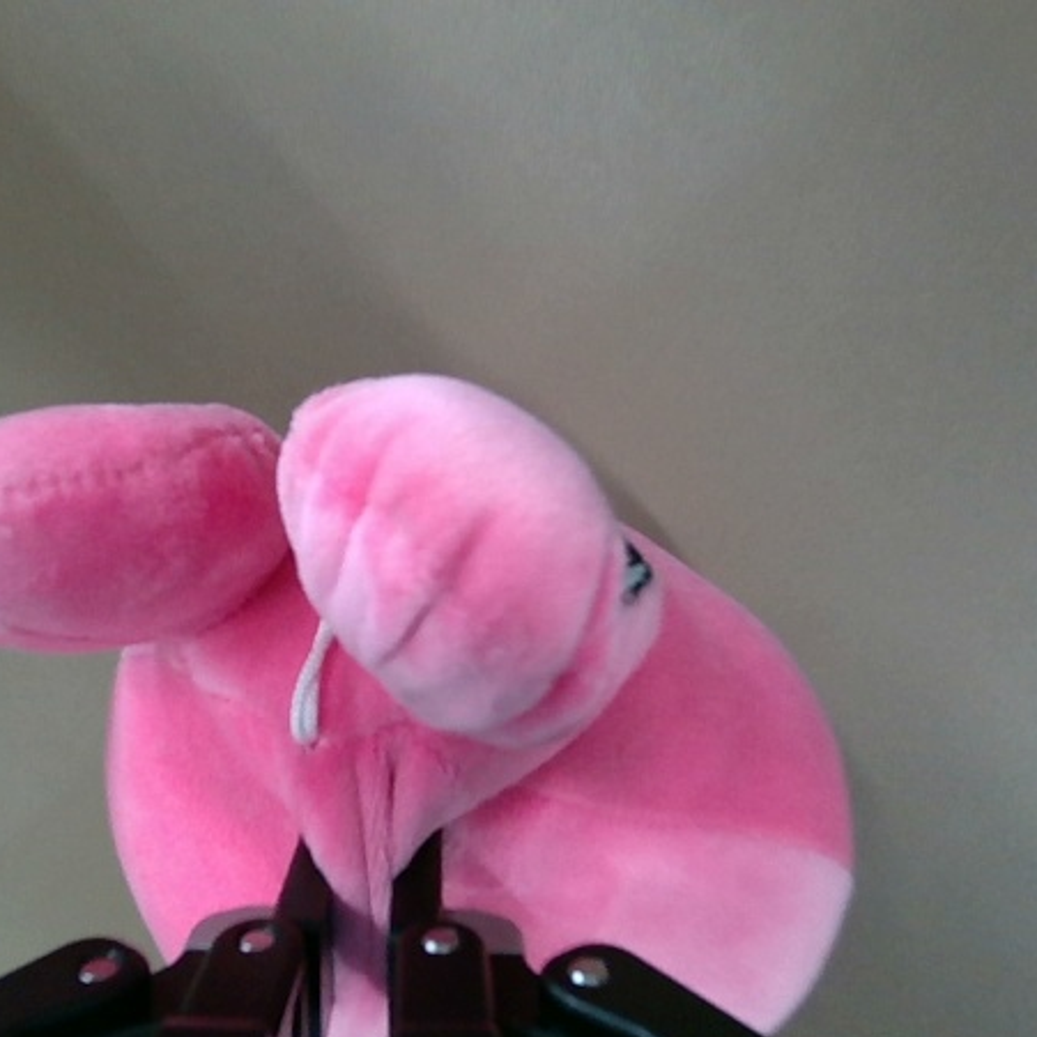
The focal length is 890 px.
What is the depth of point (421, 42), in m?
0.256
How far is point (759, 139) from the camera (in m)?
0.237
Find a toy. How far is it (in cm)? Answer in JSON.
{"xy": [392, 626], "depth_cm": 13.8}
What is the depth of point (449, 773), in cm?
15.1
